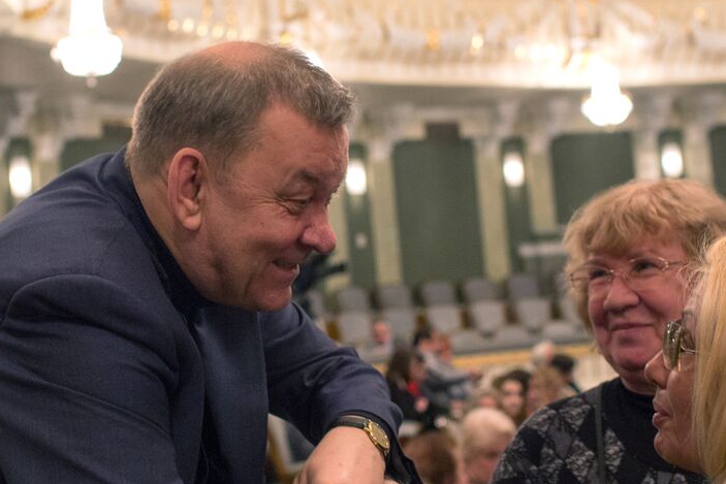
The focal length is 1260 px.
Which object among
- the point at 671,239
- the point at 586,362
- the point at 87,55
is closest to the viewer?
the point at 671,239

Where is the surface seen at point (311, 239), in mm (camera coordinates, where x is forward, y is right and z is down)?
(1465, -60, -2)

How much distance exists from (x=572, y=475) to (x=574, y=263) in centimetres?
44

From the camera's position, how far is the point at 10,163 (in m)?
13.2

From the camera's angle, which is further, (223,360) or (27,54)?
(27,54)

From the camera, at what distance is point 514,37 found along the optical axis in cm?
1525

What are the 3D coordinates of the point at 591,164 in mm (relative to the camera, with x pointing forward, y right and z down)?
(17742, 3163, -1077)

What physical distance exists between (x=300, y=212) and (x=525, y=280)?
14860 mm

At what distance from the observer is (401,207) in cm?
1708

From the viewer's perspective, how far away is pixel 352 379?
1.80m

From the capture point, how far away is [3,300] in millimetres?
1331

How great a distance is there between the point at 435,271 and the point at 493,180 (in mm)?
1529

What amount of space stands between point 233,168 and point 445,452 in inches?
118

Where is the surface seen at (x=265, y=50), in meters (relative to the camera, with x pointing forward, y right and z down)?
(1.47, -0.11, -0.22)

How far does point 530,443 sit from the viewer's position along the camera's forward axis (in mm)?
2099

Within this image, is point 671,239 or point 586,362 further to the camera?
point 586,362

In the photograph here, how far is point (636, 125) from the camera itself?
58.2 ft

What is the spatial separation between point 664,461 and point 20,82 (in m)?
11.2

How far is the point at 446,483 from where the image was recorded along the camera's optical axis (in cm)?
427

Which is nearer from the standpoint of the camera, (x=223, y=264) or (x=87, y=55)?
(x=223, y=264)

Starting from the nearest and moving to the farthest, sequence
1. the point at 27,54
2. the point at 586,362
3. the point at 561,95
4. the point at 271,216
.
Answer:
the point at 271,216
the point at 27,54
the point at 586,362
the point at 561,95

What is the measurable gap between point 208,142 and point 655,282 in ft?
3.30

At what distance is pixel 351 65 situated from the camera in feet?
46.7
